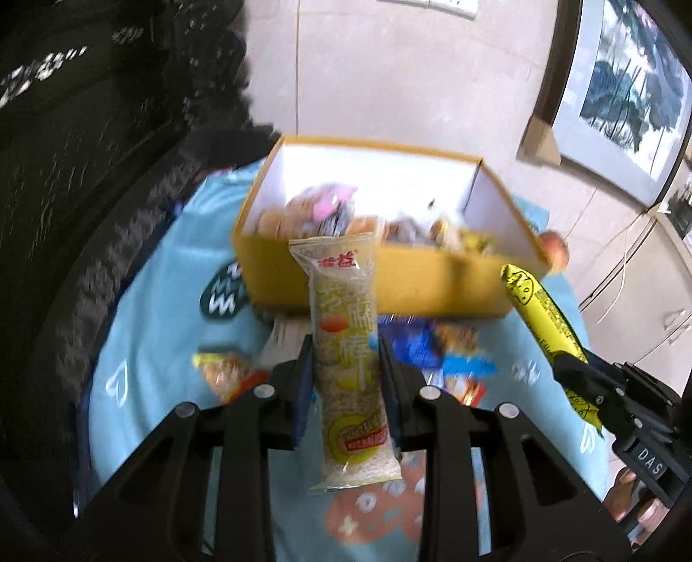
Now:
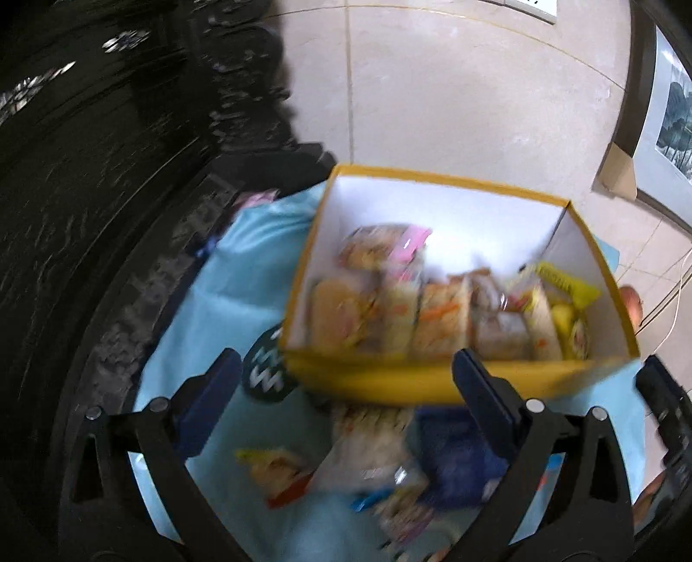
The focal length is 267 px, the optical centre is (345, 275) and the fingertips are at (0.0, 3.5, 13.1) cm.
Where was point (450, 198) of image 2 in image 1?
[373, 160]
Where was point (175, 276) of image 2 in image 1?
[150, 226]
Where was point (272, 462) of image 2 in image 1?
[223, 363]
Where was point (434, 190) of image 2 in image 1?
[363, 154]
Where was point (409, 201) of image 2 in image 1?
[342, 164]
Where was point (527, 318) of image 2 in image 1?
[439, 243]
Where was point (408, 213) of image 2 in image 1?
[341, 175]
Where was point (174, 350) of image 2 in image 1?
[146, 286]
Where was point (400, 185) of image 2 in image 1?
[335, 151]
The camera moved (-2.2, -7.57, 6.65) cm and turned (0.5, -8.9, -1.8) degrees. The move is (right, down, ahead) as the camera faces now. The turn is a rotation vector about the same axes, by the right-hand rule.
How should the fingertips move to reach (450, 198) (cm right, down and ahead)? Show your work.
Same point in image 1: (373, 160)
Lens distortion: too large to triangulate
Depth by eye ~ 29.9 cm
Right of the camera ~ 12.9 cm
Down from the camera ~ -9.5 cm
Offset = (right, down, depth) - fingertips = (12.9, -9.5, 29.9) - (0.0, 3.5, 13.1) = (12.9, -13.0, 16.8) cm
Would the fingertips close on that exact spot? no
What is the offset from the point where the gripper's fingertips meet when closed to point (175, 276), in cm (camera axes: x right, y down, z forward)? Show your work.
Same point in image 1: (150, 226)
Lens distortion: too large to triangulate
Depth by eye ~ 27.1 cm
Right of the camera ~ -20.2 cm
Down from the camera ~ 0.1 cm
Offset = (right, down, depth) - fingertips = (-20.2, 0.1, 27.1) - (0.0, 3.5, 13.1) = (-20.2, -3.4, 14.0) cm
Would the fingertips close on that exact spot? no
